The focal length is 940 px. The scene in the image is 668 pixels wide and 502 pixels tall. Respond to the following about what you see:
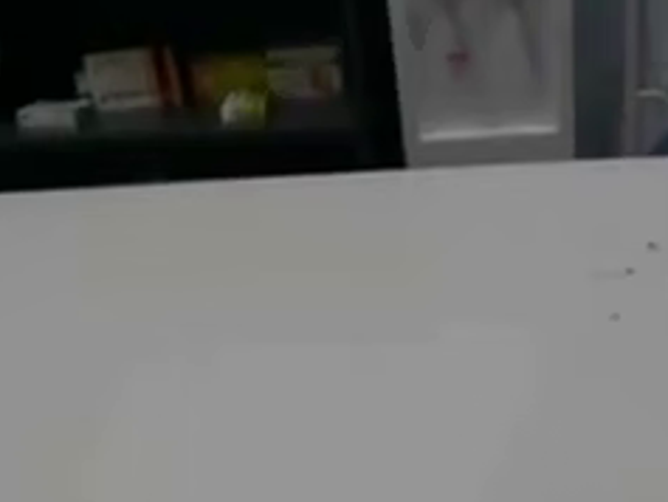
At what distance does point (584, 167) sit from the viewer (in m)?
0.60

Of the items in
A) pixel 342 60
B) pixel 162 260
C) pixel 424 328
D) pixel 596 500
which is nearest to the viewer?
pixel 596 500

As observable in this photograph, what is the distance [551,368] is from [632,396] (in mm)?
42

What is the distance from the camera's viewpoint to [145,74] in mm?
1949

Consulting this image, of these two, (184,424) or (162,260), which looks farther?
(162,260)

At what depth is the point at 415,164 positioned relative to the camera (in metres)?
1.64

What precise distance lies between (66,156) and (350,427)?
1.88 metres

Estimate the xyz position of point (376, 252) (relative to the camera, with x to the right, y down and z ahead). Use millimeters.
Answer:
(25, 2, 536)

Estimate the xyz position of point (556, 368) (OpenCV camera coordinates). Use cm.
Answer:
(10.1, 5.2, 41.0)

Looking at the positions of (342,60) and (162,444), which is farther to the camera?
(342,60)

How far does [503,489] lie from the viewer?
345mm

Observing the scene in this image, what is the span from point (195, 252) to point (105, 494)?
21.2 centimetres

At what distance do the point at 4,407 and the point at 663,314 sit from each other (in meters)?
0.32

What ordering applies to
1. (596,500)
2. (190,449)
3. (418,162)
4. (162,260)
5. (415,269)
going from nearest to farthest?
1. (596,500)
2. (190,449)
3. (415,269)
4. (162,260)
5. (418,162)

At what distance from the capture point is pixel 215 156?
6.806ft

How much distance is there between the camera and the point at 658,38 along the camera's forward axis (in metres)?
1.81

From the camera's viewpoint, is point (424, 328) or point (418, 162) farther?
point (418, 162)

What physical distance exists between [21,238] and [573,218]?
1.145 feet

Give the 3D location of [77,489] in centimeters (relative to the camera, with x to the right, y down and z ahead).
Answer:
(-10.4, 9.8, 38.9)

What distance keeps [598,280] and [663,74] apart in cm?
149.6

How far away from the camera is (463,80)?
1.58 meters

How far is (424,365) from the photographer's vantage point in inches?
16.89

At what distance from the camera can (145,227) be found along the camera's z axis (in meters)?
0.61
